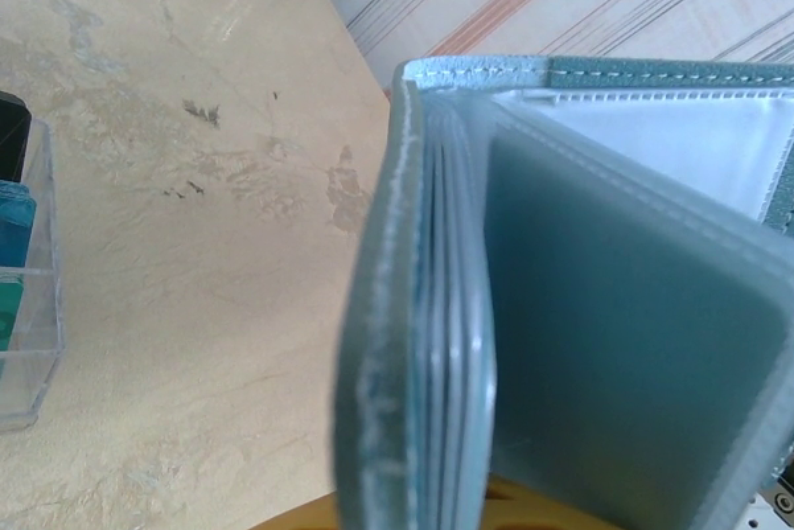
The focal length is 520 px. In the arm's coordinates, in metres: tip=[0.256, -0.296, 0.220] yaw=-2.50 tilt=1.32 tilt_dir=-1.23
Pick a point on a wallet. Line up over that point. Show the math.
Wallet: at (591, 319)
Spot straight below the gripper: (421, 493)
Error right in the image ~ -0.015 m (measured parallel to the ground, though from here the point appears right of the landing spot)
Error up in the image ~ 0.006 m
Image right, in the arm's axes = (cos(yaw), sin(yaw)) = (cos(-2.50), sin(-2.50)) = (-0.801, -0.598)
Image up, in the arm's axes = (-sin(yaw), cos(yaw)) = (0.598, -0.801)
Move = error right * image right + error up * image up = -0.015 * (-0.801, -0.598) + 0.006 * (0.598, -0.801) = (0.016, 0.004) m
New position = tip + move = (0.256, -0.296) + (0.016, 0.004) = (0.272, -0.292) m
Length of the move = sqrt(0.016**2 + 0.004**2) = 0.016 m
Already lined up (within 0.02 m)? 0.016 < 0.02, so yes
